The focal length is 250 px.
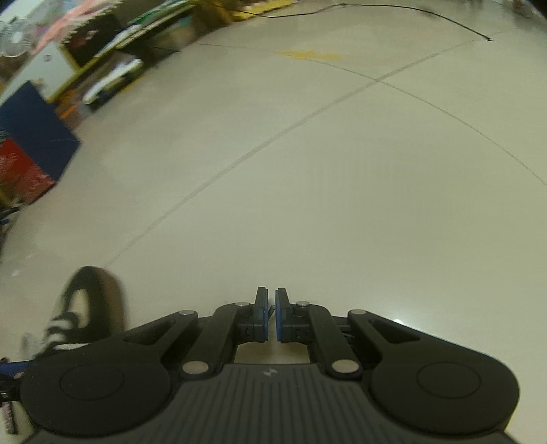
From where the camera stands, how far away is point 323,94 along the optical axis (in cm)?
30.4

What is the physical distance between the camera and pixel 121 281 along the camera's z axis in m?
0.231

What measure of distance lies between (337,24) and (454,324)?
0.742m

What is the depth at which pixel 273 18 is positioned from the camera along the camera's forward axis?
0.739 metres

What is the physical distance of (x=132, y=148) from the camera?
0.395 meters

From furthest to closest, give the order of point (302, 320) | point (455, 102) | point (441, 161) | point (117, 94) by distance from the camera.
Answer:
point (117, 94) → point (455, 102) → point (441, 161) → point (302, 320)

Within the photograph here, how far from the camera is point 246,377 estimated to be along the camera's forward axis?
0.053 metres

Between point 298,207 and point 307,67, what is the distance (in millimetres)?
305

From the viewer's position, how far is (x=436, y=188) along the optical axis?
7.25 inches

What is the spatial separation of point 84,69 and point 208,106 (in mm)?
787

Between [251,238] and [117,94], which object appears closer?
[251,238]

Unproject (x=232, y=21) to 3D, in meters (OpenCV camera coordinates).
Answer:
(-0.174, -0.962, 0.865)

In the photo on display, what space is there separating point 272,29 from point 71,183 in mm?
711

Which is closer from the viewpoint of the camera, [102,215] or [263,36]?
[102,215]

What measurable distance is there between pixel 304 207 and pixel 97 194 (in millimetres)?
353

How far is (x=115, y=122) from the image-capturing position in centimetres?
54.5

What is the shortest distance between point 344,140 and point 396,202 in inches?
3.64

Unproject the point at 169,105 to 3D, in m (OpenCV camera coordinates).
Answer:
(-0.209, -0.261, 0.452)

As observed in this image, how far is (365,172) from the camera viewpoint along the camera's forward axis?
21.4 centimetres

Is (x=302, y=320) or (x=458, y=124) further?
(x=458, y=124)

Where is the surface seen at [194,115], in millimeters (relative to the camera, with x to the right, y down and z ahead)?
(-126, -192, 380)

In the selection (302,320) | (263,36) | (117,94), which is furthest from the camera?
(117,94)

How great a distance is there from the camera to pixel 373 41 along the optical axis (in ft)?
1.274
